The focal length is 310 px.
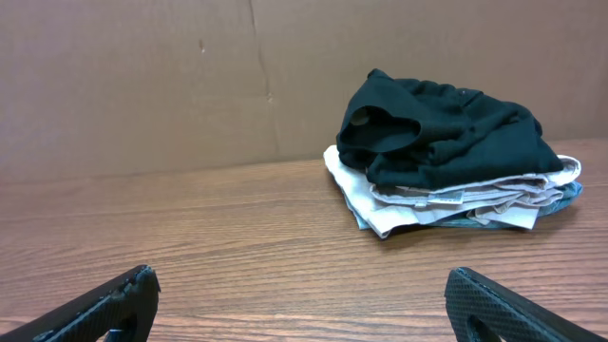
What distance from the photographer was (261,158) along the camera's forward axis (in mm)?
655

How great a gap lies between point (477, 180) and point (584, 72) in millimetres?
416

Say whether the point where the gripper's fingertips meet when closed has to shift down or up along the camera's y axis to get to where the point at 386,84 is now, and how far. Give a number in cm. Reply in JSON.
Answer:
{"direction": "up", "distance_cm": 14.1}

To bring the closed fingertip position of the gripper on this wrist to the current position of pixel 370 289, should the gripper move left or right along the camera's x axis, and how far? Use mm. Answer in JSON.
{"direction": "right", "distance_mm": 72}

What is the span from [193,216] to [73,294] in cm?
18.0

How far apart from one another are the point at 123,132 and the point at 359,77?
0.49m

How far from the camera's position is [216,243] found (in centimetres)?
42.3

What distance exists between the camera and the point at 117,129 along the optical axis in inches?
25.06

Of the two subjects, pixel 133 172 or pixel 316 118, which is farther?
pixel 133 172

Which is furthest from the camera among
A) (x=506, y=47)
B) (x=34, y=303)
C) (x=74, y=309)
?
(x=506, y=47)

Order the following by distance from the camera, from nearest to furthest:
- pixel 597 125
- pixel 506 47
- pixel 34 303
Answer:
pixel 34 303, pixel 506 47, pixel 597 125

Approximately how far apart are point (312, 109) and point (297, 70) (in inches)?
3.09

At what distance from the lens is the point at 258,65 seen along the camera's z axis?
562 mm

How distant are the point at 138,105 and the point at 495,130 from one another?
611 millimetres

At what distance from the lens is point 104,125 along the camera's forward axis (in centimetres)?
63.3

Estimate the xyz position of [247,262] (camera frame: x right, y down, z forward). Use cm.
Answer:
(-6.6, 11.5, 38.0)

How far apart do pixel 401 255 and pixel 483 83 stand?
15.56 inches

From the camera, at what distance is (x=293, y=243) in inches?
15.81

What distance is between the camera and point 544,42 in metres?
0.53

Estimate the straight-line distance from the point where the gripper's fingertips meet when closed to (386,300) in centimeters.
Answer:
24.4

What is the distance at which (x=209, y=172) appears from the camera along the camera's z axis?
64.9 cm

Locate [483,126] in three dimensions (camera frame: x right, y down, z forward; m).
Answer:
(0.217, -0.051, 0.366)

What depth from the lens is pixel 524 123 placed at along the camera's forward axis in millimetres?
368

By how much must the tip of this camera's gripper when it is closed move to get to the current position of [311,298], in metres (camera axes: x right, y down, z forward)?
(0.011, 0.099, 0.223)

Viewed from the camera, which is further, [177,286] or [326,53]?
[326,53]

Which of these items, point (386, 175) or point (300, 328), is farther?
point (386, 175)

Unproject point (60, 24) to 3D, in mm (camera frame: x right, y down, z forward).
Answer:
(-425, -257, 539)
